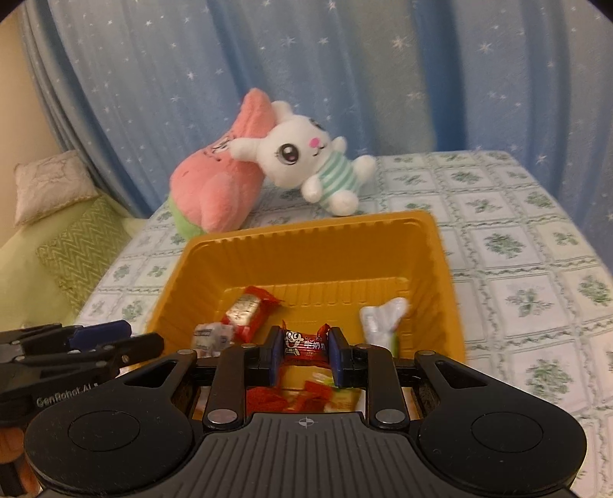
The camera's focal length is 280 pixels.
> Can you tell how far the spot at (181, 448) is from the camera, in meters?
Around 0.044 m
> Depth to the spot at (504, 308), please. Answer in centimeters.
Around 23.4 cm
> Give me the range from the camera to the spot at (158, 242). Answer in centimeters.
Around 49.7 cm
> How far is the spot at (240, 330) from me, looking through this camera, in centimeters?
Around 26.8 cm
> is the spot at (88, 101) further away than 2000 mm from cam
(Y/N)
N
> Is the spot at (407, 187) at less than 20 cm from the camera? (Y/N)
N
